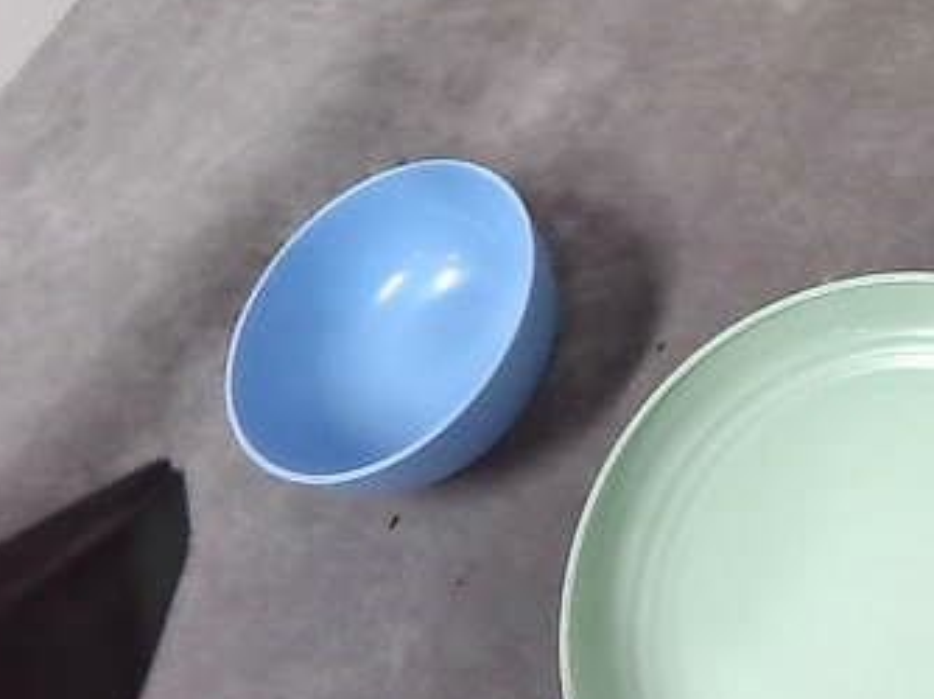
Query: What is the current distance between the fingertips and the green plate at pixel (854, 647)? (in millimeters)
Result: 280 millimeters
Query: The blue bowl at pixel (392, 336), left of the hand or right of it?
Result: Left
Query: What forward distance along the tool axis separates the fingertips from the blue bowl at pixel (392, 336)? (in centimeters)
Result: 36.6 centimeters
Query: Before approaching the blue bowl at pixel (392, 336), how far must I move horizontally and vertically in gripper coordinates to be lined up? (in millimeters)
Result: 107 millimeters left / 174 millimeters down
